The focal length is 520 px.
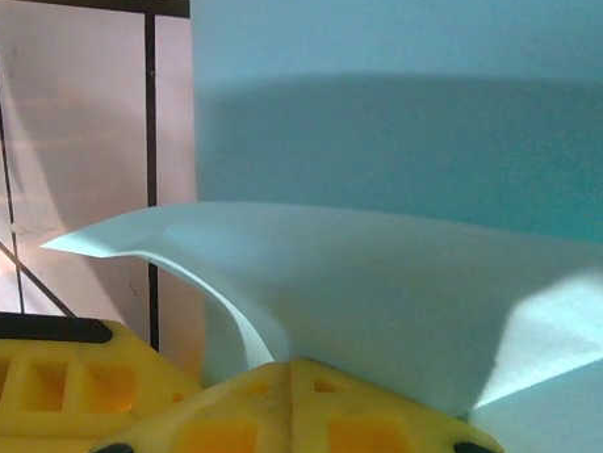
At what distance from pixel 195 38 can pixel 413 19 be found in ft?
0.151

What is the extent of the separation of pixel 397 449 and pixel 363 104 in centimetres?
4.7

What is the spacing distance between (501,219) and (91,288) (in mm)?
128

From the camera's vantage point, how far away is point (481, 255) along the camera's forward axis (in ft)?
0.216

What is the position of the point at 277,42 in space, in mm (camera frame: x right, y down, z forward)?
(-4, -29, 81)

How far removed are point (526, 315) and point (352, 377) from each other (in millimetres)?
31

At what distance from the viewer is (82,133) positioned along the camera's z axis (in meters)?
0.136

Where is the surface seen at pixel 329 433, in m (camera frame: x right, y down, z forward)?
(0.004, 0.028, 0.071)

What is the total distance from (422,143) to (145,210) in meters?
0.071

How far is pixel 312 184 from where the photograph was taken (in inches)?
3.27

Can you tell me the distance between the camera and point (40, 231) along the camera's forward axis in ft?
0.574

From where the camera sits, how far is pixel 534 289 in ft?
0.203

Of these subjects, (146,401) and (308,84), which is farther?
(146,401)

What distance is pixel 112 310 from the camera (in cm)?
14.8

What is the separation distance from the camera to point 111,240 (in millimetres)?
125

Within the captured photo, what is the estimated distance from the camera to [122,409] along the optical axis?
4.22 inches

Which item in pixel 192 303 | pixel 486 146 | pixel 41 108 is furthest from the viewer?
pixel 41 108

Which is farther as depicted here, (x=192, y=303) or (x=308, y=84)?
(x=192, y=303)

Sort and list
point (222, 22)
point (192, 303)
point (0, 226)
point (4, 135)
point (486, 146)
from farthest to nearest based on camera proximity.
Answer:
point (0, 226) → point (4, 135) → point (192, 303) → point (222, 22) → point (486, 146)

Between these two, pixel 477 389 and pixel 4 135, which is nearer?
pixel 477 389

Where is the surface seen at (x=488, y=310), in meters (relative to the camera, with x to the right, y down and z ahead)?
(0.023, 0.010, 0.067)

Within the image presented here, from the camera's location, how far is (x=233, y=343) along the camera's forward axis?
0.108m

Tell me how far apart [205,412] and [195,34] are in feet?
0.215
